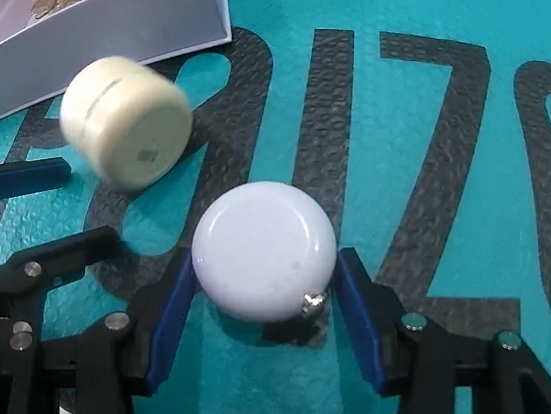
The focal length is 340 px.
Check whether the round white case measures more than 10 cm from side to side. Format: JSON
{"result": false}
Is it the jar or the teal mat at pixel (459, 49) that's farther from the camera? Format: JSON
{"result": "teal mat"}
Give an estimate of the distance between the jar at pixel (126, 129) and the round white case at pixel (263, 254). Give it in centimetres. Format: JSON
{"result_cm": 7.5}
